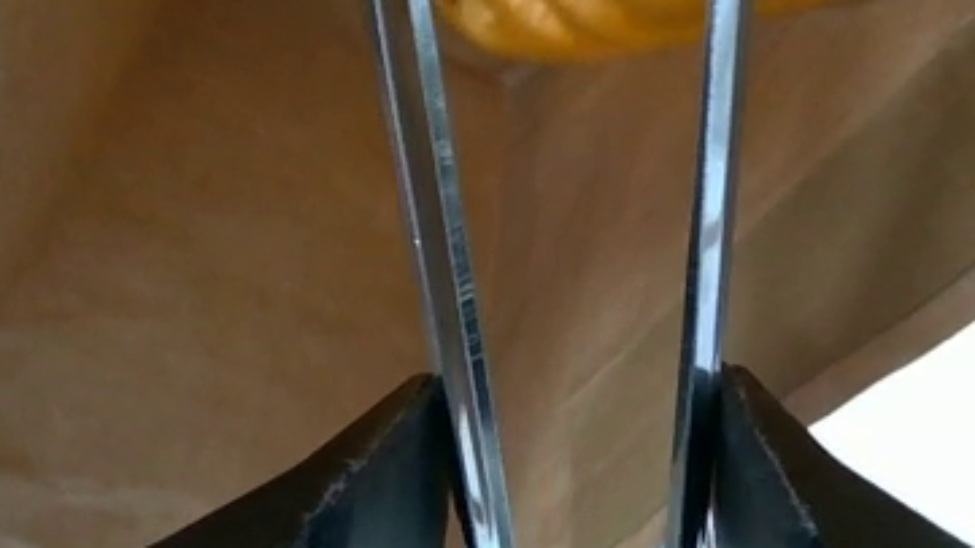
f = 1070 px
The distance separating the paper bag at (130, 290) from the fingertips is 13.6 centimetres.
